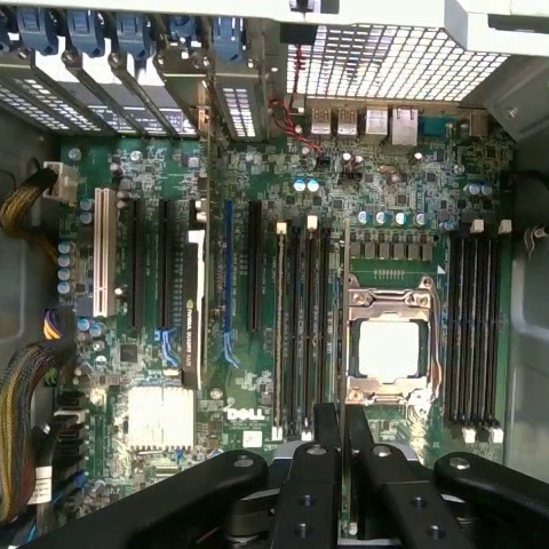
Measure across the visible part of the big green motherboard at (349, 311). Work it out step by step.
Actual size ≈ 30.4 cm
Opposite edges: (77, 325), (508, 303)
Size in the image = √((508 − 77)² + (325 − 303)²) = 432 px
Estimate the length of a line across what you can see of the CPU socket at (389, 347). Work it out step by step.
Actual size ≈ 8.2 cm
Opposite edges: (389, 403), (391, 289)
Size in the image = √((391 − 389)² + (403 − 289)²) = 114 px
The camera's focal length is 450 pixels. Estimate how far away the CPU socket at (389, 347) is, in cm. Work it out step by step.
Depth = focal length × actual size / size in the image = 450 × 8.2 / 114 = 32.4 cm
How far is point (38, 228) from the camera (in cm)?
29.2
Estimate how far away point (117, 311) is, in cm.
31.3
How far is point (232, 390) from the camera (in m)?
0.32
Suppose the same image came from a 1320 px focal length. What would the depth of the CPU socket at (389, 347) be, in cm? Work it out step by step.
Depth = focal length × actual size / size in the image = 1320 × 8.2 / 114 = 94.9 cm
